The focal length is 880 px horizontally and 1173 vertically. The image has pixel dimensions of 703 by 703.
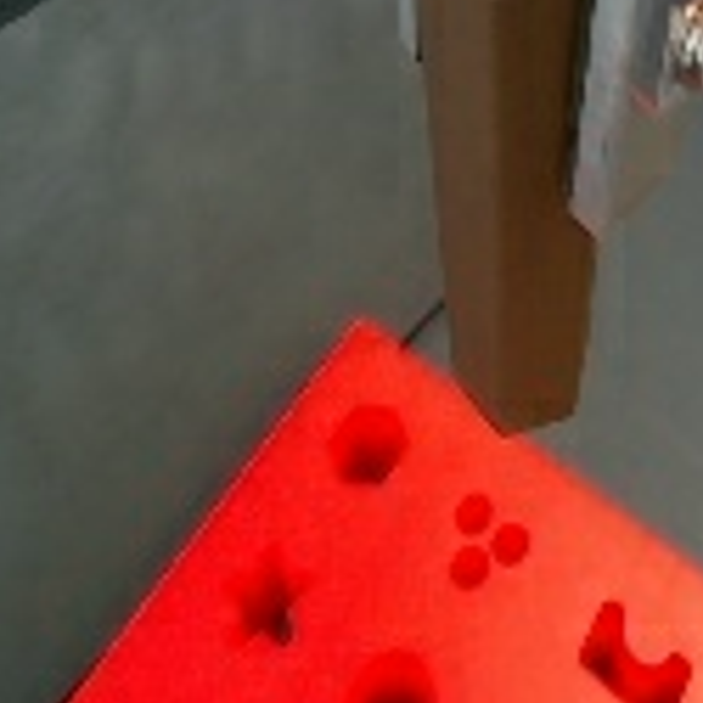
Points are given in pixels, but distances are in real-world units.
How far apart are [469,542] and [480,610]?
2.4cm

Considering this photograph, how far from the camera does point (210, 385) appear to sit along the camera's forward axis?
0.457 m

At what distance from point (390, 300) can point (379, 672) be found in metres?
0.170

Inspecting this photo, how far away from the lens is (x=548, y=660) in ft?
1.199

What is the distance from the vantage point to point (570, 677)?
361 mm

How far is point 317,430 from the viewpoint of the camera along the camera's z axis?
1.413 ft

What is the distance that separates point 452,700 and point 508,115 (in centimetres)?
27.4

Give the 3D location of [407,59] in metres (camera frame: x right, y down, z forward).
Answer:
(0.033, -0.126, 0.500)

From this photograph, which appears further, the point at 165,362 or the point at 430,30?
the point at 165,362

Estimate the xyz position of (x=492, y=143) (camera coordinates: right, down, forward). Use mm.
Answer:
(21, -23, 129)

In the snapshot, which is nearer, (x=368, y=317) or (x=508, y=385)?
(x=508, y=385)

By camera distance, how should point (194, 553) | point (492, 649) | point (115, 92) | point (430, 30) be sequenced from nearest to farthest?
point (430, 30) < point (492, 649) < point (194, 553) < point (115, 92)

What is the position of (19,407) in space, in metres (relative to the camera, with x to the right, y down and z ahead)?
(-0.147, 0.018, 0.420)

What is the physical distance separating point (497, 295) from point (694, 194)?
44.0 centimetres

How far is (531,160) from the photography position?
0.131 metres

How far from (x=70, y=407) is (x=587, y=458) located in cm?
25.8

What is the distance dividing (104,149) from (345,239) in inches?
5.07

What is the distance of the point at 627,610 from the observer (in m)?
0.371

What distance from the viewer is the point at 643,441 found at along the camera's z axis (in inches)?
18.27

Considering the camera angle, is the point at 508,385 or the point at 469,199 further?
the point at 508,385

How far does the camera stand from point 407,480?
41.2 cm

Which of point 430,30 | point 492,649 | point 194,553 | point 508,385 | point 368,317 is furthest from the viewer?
point 368,317

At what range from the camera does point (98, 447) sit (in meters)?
0.435
